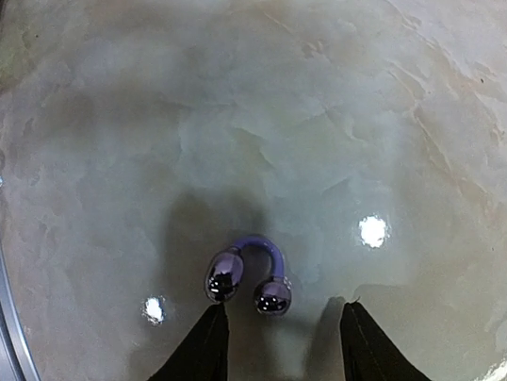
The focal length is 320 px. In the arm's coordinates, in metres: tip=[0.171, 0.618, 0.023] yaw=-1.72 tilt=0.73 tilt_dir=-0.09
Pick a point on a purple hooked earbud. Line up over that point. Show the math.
Purple hooked earbud: pixel (273, 293)
Going straight down, the gripper lands at: (285, 314)
Error right in the image ≈ -0.003 m
Error up in the image ≈ 0.009 m
Image right, in the arm's axes = (cos(yaw), sin(yaw)) = (cos(-1.72), sin(-1.72)) = (-0.149, -0.989)
Image up, in the arm's axes = (-sin(yaw), cos(yaw)) = (0.989, -0.149)
Move = error right * image right + error up * image up = -0.003 * (-0.149, -0.989) + 0.009 * (0.989, -0.149) = (0.009, 0.002) m
Target = tip + move = (0.171, 0.618) + (0.009, 0.002) = (0.180, 0.620) m
Length of the move = sqrt(0.009^2 + 0.002^2) = 0.009 m
Lined up already (within 0.02 m)? 0.009 < 0.02, so yes
